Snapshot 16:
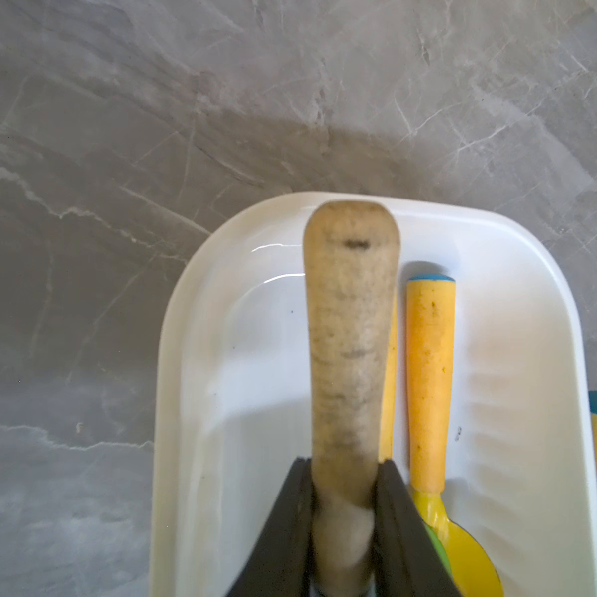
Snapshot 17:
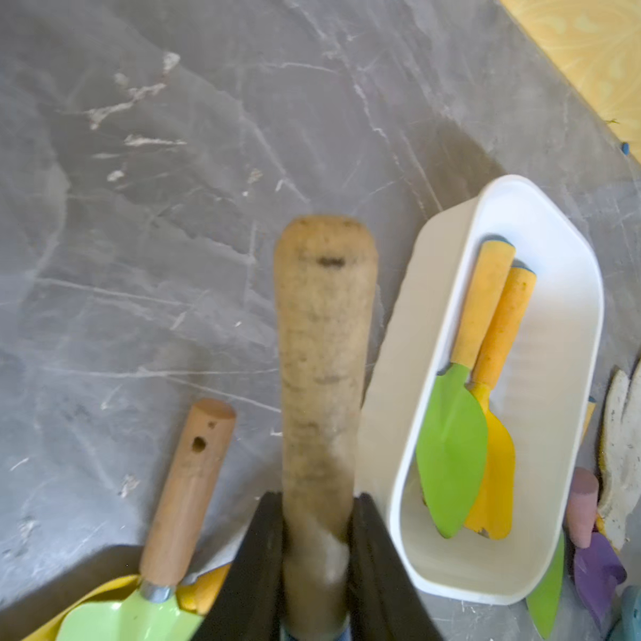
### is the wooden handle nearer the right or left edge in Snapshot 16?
Right

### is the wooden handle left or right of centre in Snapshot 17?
Left

